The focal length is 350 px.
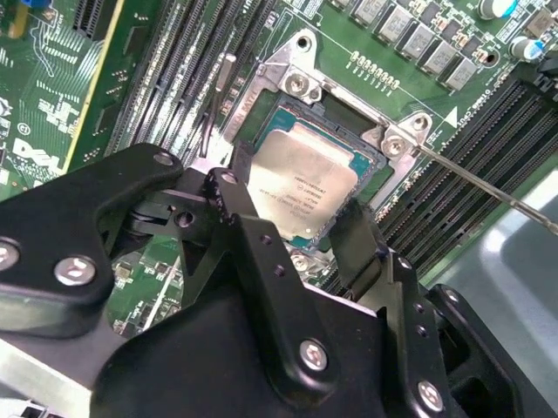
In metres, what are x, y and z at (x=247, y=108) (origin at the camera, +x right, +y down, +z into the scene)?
(-0.012, -0.040, 0.138)

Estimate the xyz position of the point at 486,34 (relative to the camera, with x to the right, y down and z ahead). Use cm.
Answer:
(7.6, -6.3, 12.4)

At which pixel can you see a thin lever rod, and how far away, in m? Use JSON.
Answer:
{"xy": [488, 186], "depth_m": 0.101}

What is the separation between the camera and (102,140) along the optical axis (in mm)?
133

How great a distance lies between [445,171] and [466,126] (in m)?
0.020

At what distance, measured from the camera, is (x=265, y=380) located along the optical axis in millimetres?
62

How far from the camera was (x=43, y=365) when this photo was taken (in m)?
0.054

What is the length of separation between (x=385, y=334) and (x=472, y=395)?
33 mm

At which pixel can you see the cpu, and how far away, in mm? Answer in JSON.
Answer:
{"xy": [305, 178], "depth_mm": 144}

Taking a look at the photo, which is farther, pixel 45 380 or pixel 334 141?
pixel 334 141

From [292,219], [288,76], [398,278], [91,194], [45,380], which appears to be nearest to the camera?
[45,380]

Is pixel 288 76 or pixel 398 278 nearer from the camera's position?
pixel 398 278

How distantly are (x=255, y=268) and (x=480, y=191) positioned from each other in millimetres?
124

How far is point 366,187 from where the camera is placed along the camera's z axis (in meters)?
0.153

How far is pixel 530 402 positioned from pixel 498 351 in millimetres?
14

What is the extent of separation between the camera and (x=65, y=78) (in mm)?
134

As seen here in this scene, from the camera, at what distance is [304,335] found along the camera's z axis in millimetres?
64

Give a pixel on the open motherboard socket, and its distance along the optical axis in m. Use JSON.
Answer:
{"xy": [301, 114], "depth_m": 0.136}

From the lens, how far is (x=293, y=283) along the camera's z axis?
0.076 meters

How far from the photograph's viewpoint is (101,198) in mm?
78
